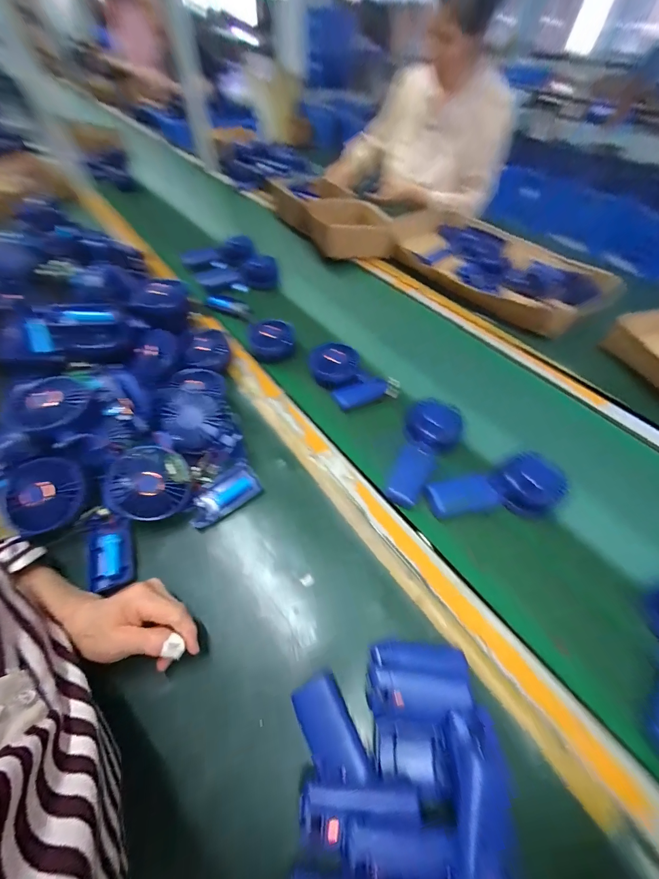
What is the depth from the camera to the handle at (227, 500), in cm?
39.9
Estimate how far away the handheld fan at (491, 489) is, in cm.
39.8
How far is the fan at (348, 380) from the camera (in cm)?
52.2
